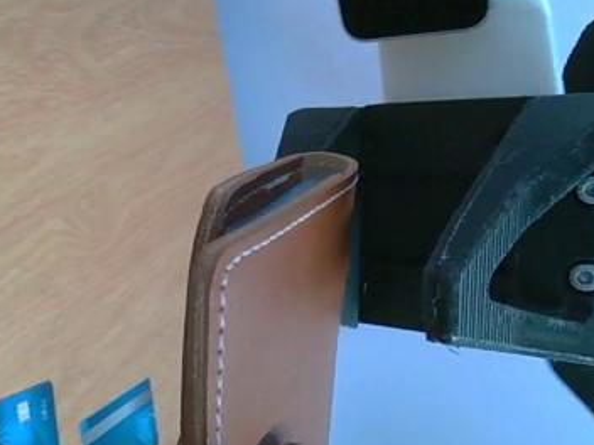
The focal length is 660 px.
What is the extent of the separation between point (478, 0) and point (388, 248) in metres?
0.071

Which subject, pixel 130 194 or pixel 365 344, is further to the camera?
pixel 365 344

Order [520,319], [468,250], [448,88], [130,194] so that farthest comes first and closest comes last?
[130,194]
[448,88]
[520,319]
[468,250]

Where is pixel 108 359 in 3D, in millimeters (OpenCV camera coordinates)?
(-125, 92, 424)

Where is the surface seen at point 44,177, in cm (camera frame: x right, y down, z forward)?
(-14.8, -2.7, 37.5)

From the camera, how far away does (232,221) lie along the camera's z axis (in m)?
0.096

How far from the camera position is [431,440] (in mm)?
775

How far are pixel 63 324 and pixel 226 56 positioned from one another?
0.361 metres

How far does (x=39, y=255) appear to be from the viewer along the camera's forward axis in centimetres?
36.6

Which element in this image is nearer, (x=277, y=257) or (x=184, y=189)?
(x=277, y=257)

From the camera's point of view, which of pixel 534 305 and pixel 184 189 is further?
pixel 184 189

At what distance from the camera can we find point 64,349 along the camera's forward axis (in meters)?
0.381

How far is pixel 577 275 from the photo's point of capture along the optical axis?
0.174m

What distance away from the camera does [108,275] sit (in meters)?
0.430

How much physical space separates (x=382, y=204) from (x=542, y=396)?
58.8cm

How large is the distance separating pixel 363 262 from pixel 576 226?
5.9 cm

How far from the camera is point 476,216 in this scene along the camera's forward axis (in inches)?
5.41

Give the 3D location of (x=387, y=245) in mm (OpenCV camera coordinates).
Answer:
(26, 7, 204)

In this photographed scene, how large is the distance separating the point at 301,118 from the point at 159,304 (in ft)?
1.046

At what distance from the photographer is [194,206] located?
21.58 inches

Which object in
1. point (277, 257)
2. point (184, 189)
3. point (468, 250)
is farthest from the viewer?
point (184, 189)

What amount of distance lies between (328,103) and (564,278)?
49.4 centimetres

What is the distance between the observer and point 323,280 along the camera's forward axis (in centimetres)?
12.7
